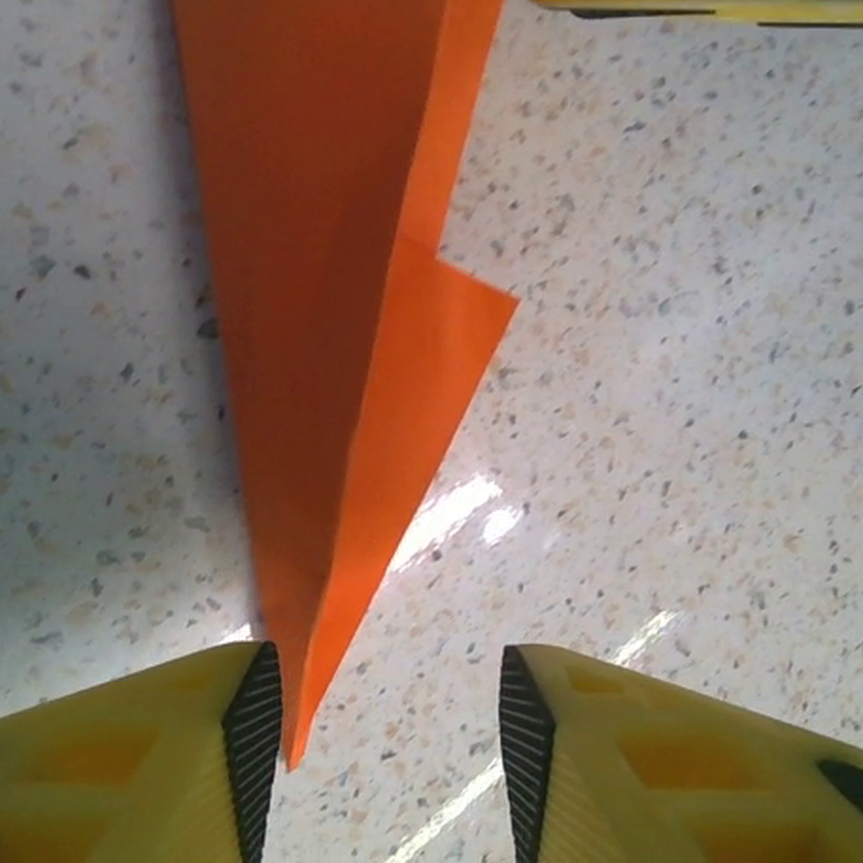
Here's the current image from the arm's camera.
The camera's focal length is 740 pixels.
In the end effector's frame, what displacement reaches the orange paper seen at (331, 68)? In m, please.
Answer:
Left: 0.010m, up: 0.068m and forward: 0.055m.
